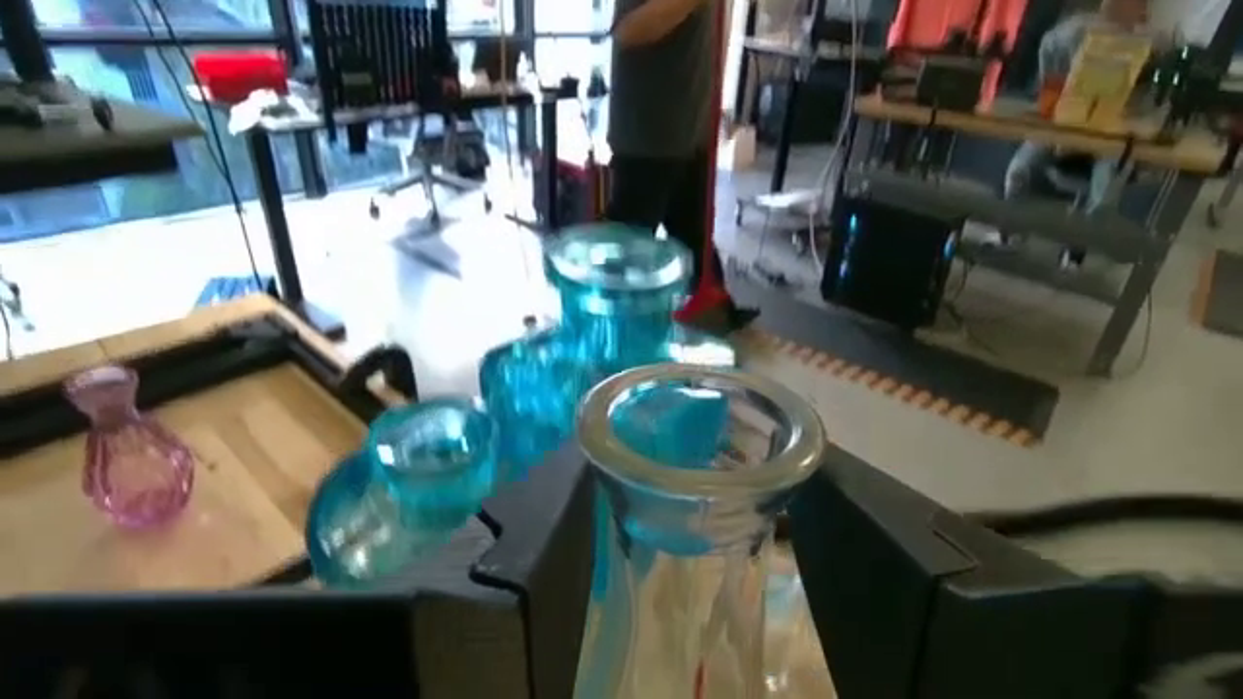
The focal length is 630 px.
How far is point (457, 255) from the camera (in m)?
3.16
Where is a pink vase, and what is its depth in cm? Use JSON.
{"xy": [140, 463], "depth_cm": 41.7}
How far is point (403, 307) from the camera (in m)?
2.63
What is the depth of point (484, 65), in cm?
268.4
